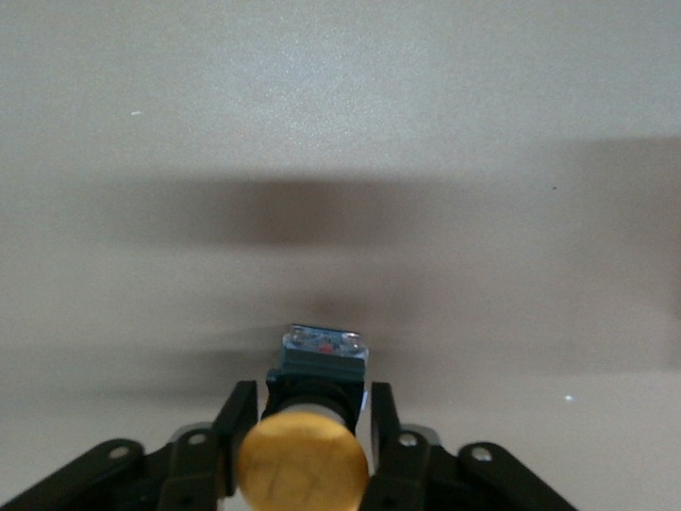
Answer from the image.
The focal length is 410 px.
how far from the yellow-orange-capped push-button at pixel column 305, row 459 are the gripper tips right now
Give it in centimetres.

5.2

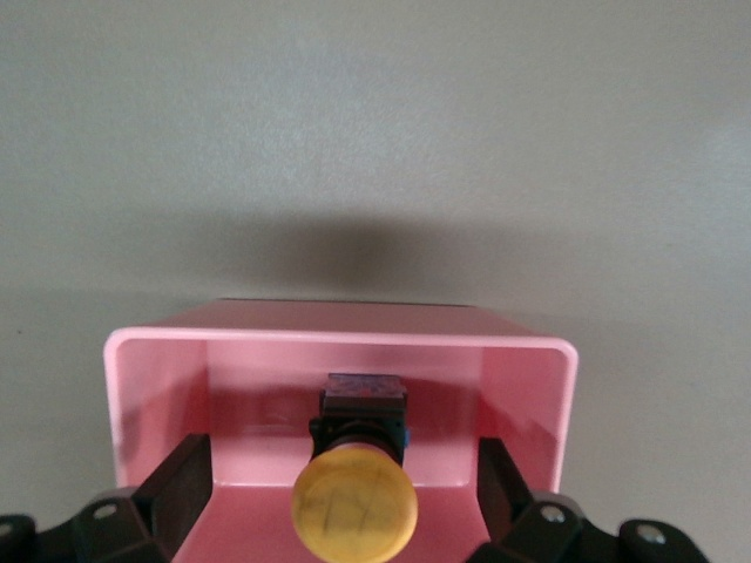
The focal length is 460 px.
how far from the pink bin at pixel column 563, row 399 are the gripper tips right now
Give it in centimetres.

7.6

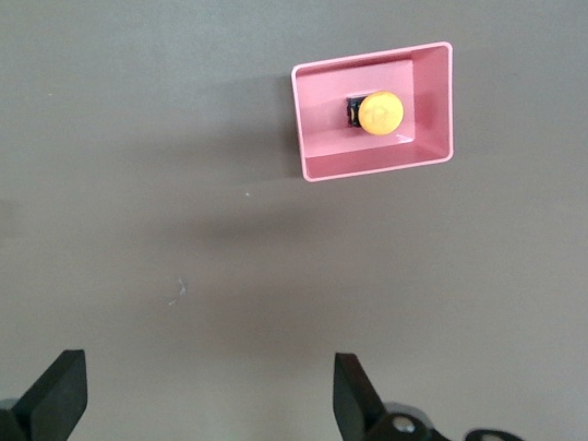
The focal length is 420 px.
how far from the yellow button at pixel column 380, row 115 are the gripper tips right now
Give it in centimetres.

29.0

